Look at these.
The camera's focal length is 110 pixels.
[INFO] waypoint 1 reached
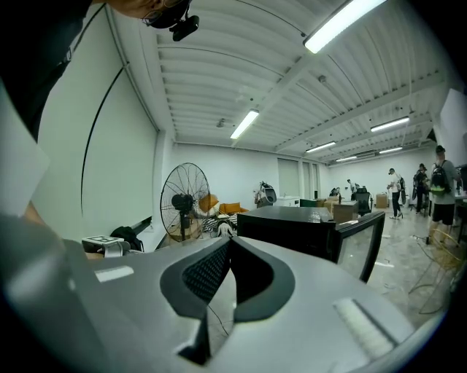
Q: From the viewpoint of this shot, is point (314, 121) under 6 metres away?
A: Yes.
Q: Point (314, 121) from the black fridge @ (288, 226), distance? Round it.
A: About 4.0 metres.
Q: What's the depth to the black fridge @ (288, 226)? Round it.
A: About 0.4 metres.
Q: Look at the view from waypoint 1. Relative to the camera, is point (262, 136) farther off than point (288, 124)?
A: Yes.
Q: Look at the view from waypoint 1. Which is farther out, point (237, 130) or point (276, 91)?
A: Point (237, 130).
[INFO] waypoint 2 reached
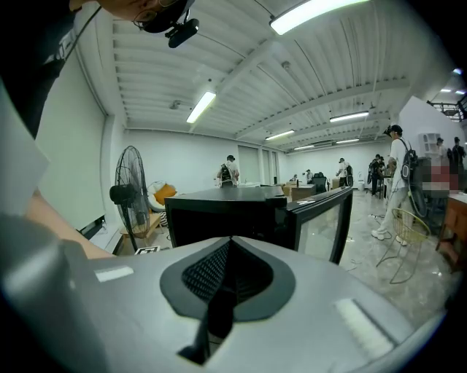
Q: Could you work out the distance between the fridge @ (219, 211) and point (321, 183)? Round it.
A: About 4.5 metres.
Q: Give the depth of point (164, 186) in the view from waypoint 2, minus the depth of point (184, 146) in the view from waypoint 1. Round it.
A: -0.9 metres.
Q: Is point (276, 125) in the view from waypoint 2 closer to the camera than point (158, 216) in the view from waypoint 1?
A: No.
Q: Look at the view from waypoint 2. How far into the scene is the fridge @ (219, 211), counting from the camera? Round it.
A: About 0.3 metres.
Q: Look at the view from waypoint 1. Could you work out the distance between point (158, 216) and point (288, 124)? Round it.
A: About 4.8 metres.
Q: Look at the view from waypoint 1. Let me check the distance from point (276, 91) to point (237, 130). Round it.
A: About 1.4 metres.
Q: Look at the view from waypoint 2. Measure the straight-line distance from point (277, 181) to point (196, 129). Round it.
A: About 5.0 metres.
